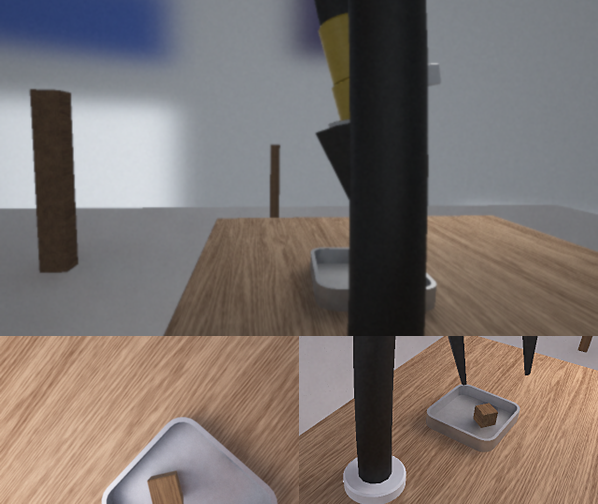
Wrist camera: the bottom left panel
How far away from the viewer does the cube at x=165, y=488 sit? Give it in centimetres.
20.3

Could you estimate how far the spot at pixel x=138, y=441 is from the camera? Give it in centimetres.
24.8

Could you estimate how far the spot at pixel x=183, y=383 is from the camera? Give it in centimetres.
24.6

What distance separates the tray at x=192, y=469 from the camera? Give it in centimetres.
23.1

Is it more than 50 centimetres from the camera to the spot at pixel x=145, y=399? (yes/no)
no

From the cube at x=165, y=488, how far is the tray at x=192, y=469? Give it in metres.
0.046

